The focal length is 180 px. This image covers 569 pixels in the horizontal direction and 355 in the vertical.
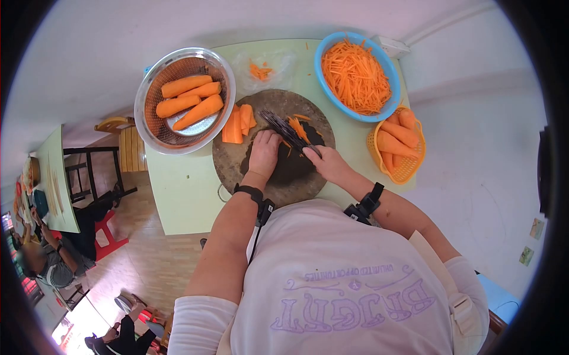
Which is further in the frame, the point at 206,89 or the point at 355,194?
the point at 206,89

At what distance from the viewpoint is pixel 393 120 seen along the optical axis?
19.19 inches

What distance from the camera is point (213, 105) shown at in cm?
45.6

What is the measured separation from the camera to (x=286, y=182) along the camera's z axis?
1.667ft

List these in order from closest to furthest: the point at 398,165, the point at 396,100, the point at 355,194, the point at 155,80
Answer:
the point at 355,194 < the point at 155,80 < the point at 396,100 < the point at 398,165

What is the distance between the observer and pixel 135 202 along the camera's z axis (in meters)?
1.163

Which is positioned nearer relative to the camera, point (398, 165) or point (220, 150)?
point (220, 150)

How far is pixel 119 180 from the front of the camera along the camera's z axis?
0.956 meters

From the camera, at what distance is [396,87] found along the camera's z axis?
439mm

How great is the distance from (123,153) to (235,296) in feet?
3.875

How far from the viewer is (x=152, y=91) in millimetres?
411

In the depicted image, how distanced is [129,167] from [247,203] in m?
1.009

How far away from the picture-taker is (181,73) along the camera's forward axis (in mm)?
446

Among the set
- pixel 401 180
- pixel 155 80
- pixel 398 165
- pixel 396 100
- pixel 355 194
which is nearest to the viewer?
pixel 355 194

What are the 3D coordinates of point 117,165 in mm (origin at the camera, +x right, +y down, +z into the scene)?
(-1119, -48, 927)

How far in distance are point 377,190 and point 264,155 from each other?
0.881ft

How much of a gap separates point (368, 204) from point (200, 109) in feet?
1.578

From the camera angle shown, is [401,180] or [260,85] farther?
[401,180]

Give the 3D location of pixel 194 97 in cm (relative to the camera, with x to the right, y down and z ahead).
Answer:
(-22.4, -20.8, 44.3)

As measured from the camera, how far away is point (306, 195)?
0.507 metres

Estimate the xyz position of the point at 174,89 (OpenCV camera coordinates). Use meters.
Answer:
(-0.293, -0.243, 0.434)

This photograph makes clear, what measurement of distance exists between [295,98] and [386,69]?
335 millimetres

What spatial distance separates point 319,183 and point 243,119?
0.908 feet
